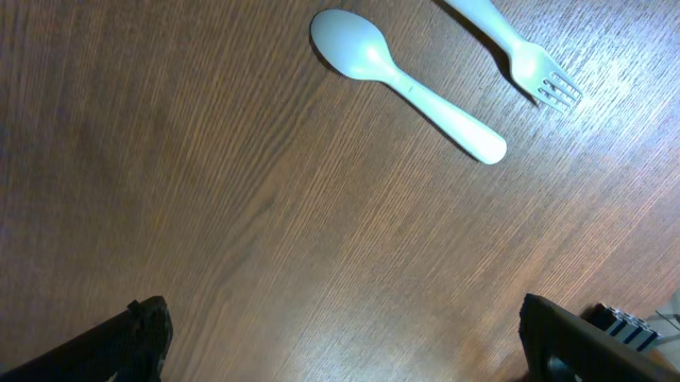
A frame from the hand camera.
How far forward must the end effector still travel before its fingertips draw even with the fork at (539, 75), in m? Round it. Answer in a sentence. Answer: Moving straight along its axis, the tool tip reaches the level of the fork at (539, 75) after 0.17 meters.
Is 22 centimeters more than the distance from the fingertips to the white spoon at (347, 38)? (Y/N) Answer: Y.
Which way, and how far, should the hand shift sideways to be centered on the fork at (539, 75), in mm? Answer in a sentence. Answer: Lining my fingers up with the fork at (539, 75) takes a sideways move of 133 millimeters right.
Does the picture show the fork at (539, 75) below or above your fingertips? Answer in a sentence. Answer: In the picture, the fork at (539, 75) is above the fingertips.
